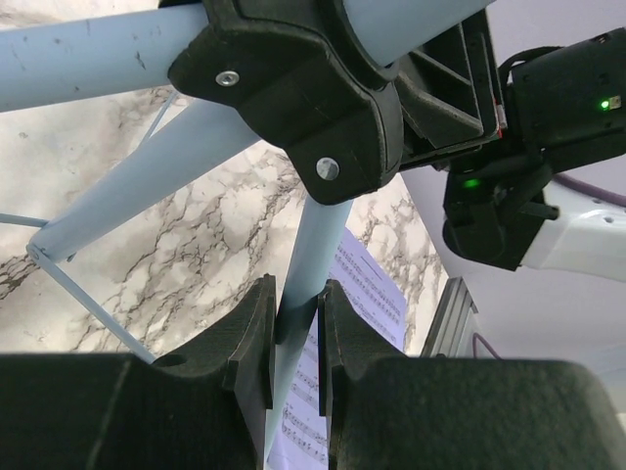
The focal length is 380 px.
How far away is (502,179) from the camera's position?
260 mm

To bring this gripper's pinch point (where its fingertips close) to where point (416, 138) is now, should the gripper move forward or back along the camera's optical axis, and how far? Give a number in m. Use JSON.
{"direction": "forward", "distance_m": 0.020}

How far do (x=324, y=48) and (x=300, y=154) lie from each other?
0.091 ft

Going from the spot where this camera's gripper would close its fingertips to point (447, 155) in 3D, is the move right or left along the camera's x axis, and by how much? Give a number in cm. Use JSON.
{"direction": "right", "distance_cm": 7.0}

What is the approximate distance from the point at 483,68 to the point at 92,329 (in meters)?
0.272

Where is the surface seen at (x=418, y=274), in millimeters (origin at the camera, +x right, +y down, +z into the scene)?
(173, 59, 653)

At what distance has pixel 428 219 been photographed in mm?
735

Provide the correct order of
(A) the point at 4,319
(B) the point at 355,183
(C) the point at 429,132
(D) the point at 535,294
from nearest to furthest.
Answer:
1. (B) the point at 355,183
2. (C) the point at 429,132
3. (A) the point at 4,319
4. (D) the point at 535,294

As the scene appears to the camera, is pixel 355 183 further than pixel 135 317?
No

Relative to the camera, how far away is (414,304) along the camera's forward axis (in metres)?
0.613

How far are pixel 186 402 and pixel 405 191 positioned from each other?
2.253ft

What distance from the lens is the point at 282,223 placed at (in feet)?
1.376

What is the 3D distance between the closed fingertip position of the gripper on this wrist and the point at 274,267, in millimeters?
247

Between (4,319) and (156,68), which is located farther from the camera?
(4,319)

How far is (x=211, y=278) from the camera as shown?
332 mm

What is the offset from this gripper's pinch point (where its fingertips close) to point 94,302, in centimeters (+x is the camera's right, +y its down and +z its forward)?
(-13.9, 2.2, 10.1)

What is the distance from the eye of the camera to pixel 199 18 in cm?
7.7

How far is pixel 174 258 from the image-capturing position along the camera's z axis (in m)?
0.309

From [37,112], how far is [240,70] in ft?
0.822

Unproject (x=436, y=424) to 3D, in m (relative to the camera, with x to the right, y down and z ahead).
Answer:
(0.010, 0.015, 0.030)

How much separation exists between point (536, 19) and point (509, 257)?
44.1 cm

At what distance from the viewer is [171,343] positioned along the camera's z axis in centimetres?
28.9

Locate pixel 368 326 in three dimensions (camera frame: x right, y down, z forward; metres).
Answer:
(0.013, 0.022, 0.096)

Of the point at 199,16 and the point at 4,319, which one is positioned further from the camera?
the point at 4,319

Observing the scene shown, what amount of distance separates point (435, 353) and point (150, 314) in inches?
19.19

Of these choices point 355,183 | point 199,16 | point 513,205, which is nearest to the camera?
point 199,16

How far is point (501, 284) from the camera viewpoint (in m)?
0.752
